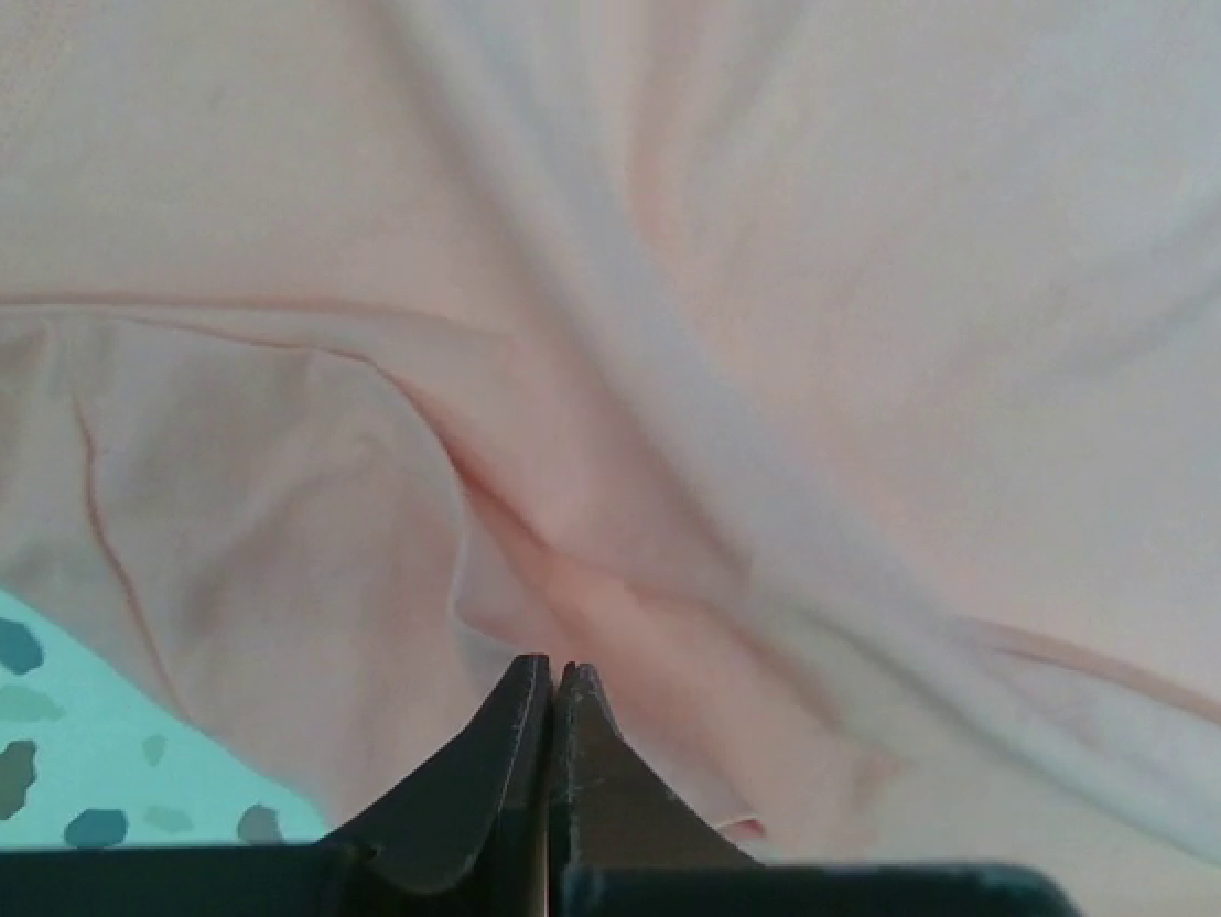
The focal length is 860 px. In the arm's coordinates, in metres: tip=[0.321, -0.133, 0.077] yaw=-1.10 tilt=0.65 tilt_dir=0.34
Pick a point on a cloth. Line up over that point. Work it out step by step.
Cloth: at (801, 364)
Where the gripper would land: (541, 598)
Gap right in the picture: about 0.063 m
Gap up in the picture: about 0.053 m
Picture right, in the arm's axes = (cos(yaw), sin(yaw)) = (cos(-1.10), sin(-1.10)) = (0.454, -0.891)
Picture up, in the arm's axes = (-sin(yaw), cos(yaw)) = (0.891, 0.454)
Move = gap right * picture right + gap up * picture up = 0.063 * (0.454, -0.891) + 0.053 * (0.891, 0.454) = (0.076, -0.032) m
Goal = tip + move = (0.321, -0.133) + (0.076, -0.032) = (0.397, -0.165) m
Distance to move = sqrt(0.076^2 + (-0.032)^2) = 0.082 m
Lined up before moving (within 0.02 m)? 0.082 >= 0.02, so no
